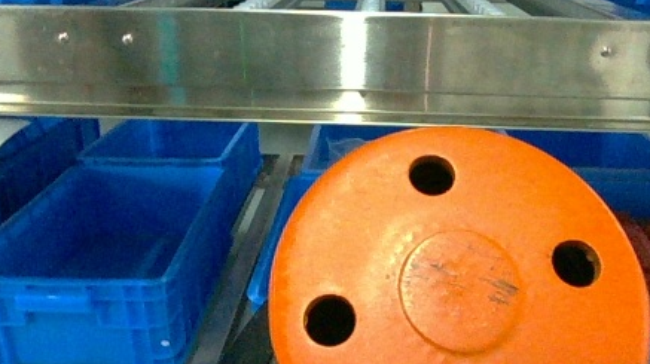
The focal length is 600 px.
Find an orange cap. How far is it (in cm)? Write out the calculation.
Pixel: (460, 315)
Edges: (271, 317), (649, 317)
Size in the image = 649 − 271 = 378 px
True size ≈ 4.3 cm
Depth = focal length × true size / size in the image = 600 × 4.3 / 378 = 6.8 cm
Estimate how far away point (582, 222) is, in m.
0.070
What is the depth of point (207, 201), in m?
1.057
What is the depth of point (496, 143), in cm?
7.3
